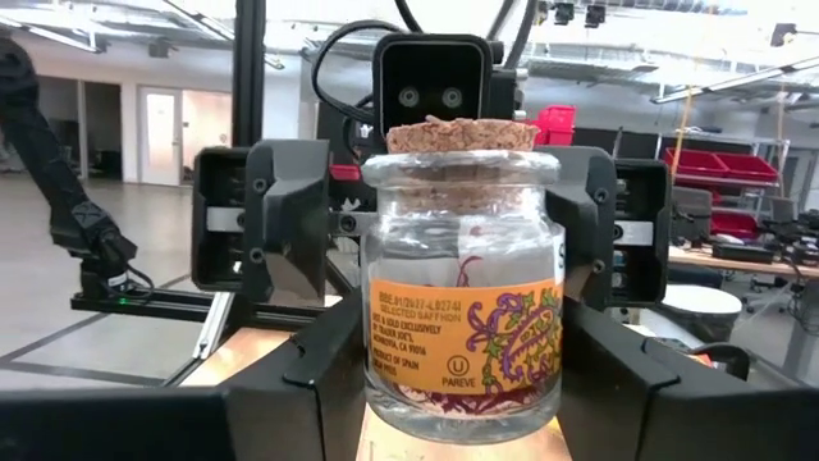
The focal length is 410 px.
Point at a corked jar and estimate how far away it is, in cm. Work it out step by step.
Position in the image: (462, 247)
Endpoints: (364, 282), (562, 282)
Apparent size = 562 - 364 = 198 px
Physical size ≈ 3.9 cm
Distance from the camera = focal length * physical size / apparent size = 410 * 3.9 / 198 = 8.1 cm
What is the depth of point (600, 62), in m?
4.415
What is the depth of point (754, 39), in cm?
399.2
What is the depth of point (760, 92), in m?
4.434
